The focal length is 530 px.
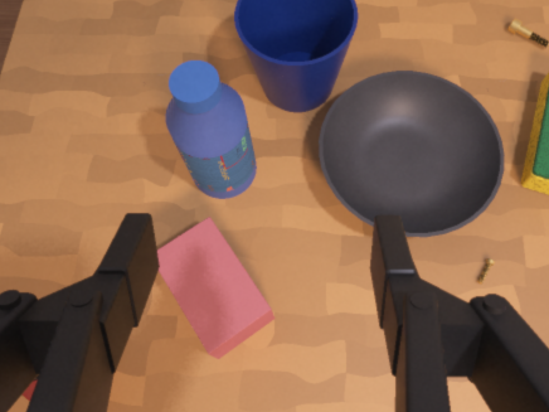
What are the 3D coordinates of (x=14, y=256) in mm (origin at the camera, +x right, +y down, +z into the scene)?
(-198, 37, 421)

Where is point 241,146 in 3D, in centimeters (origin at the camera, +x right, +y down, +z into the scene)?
(-2.3, -4.1, 36.4)

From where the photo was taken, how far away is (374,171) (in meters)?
0.423

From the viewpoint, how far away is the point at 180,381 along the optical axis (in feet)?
1.255

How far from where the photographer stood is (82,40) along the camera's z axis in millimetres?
487

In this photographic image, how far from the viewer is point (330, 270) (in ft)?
1.320

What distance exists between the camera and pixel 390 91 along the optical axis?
1.398ft

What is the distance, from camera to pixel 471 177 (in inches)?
15.97

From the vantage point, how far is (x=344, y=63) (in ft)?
1.523

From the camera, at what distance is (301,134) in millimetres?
442
